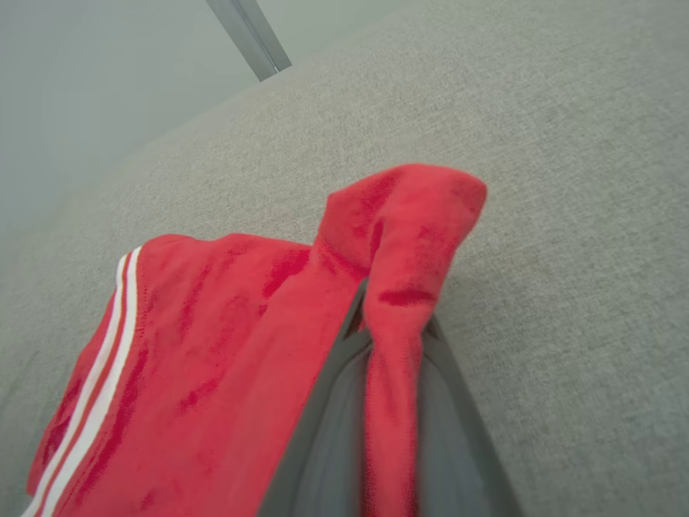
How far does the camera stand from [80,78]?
2.275ft

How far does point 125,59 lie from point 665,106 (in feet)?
2.696

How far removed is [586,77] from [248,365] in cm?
20.8

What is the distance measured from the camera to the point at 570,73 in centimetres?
17.4

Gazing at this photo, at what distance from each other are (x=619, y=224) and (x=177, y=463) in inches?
7.25

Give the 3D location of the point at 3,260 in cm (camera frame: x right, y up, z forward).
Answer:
(-38.3, -0.2, 41.5)

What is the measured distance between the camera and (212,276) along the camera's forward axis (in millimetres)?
162

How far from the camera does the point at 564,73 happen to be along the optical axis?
17.6 centimetres

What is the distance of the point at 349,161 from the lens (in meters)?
0.208

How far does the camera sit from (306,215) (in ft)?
0.647

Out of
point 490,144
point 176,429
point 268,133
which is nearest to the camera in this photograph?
point 176,429

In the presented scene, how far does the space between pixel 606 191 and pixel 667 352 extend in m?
0.065

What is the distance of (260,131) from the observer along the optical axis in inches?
11.29

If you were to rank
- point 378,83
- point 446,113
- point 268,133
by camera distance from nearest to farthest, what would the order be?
point 446,113
point 378,83
point 268,133

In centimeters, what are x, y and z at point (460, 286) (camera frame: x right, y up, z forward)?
(4.6, -1.1, 13.6)

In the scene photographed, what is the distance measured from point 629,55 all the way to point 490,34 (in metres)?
0.096

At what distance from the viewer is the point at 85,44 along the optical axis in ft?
2.140

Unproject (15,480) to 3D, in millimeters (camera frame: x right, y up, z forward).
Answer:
(-178, -120, 195)

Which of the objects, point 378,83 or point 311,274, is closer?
point 311,274

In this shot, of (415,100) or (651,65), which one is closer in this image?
(651,65)

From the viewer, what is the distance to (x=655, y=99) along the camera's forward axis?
142 millimetres

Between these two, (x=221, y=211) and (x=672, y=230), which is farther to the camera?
(x=221, y=211)

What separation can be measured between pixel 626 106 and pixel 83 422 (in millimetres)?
285
